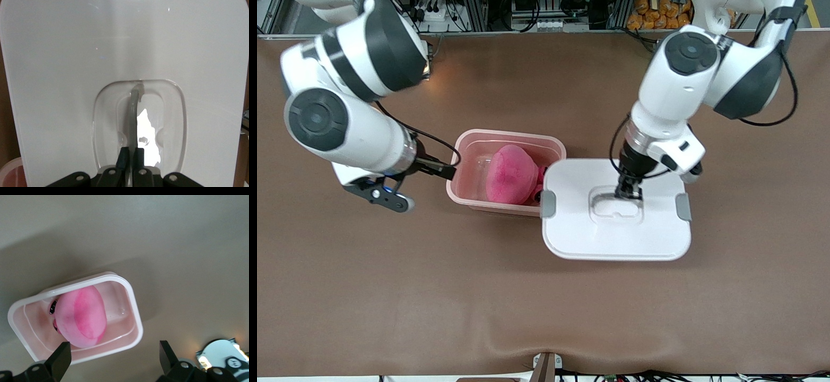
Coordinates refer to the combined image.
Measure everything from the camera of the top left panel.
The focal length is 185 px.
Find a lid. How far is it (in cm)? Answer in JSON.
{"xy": [62, 76], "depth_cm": 18.5}
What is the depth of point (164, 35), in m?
0.191
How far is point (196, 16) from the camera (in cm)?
19.2
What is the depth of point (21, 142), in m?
0.192
